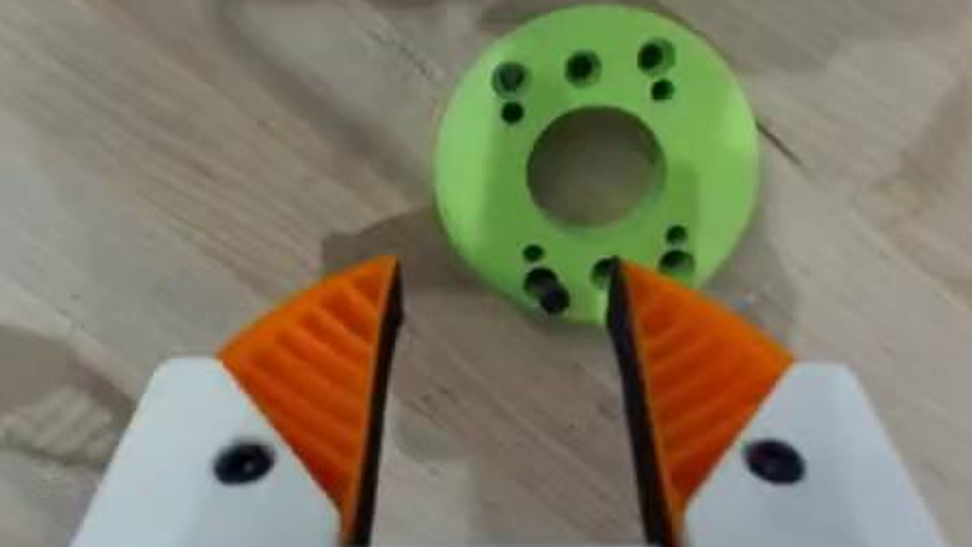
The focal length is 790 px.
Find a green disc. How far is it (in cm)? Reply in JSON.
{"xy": [657, 76], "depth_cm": 20.9}
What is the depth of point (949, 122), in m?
0.230
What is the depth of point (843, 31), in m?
0.223
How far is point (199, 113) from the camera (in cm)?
23.2
